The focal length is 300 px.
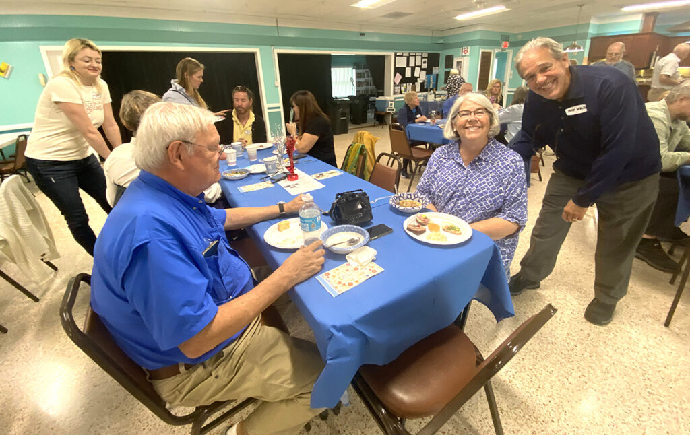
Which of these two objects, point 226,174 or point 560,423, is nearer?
point 560,423

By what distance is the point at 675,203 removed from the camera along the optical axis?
7.48 feet

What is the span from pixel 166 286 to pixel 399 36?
382 inches

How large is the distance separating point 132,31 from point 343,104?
491 centimetres

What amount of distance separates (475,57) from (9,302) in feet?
34.8

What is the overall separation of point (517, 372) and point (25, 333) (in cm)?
295

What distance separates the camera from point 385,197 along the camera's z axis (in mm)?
1690

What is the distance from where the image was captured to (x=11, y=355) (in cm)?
174

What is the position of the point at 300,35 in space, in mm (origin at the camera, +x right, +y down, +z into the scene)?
(-1029, -4187, 6785)

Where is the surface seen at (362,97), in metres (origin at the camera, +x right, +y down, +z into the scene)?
(0.57, -3.97, 9.75)

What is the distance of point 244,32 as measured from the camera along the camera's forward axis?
6.11m

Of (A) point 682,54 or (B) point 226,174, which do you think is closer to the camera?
(B) point 226,174

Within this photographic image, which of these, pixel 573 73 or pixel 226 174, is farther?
pixel 226 174

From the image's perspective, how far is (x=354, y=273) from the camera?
3.38ft

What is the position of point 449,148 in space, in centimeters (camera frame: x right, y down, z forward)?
(59, -39, 167)

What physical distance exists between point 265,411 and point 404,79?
9.81 m

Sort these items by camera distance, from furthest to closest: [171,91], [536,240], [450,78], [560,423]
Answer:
1. [450,78]
2. [171,91]
3. [536,240]
4. [560,423]

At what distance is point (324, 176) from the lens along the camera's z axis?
7.07ft

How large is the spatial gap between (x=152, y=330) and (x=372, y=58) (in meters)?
11.0

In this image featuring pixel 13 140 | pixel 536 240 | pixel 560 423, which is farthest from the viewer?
pixel 13 140

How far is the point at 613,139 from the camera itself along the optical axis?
139 cm

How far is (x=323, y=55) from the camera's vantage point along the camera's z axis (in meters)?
7.91

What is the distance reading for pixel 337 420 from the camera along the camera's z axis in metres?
1.36
